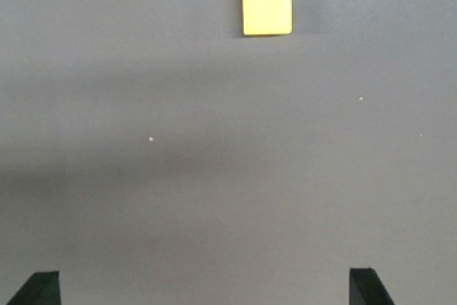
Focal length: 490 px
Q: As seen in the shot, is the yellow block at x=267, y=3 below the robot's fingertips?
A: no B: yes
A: A: no
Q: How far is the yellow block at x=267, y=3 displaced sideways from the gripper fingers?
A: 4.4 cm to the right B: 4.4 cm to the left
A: A: 4.4 cm to the right
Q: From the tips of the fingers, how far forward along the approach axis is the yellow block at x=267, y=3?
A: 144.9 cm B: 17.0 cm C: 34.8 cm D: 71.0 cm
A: C: 34.8 cm
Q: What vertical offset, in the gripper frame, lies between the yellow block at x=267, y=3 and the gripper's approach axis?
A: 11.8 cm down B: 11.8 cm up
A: B: 11.8 cm up
